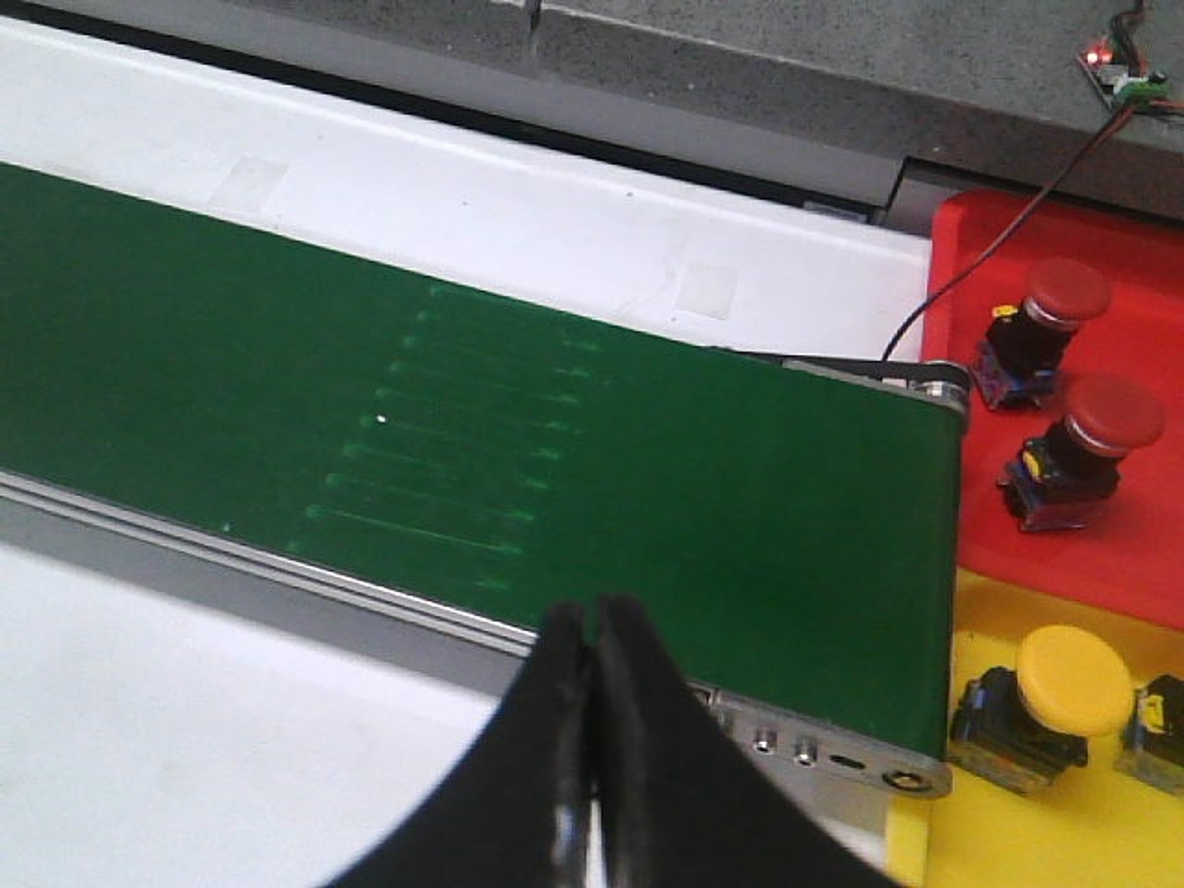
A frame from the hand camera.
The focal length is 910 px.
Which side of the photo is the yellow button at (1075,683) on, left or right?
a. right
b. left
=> a.
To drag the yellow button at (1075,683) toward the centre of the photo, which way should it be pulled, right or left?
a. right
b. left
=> b.
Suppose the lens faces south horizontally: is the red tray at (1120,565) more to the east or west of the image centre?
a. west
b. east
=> a.
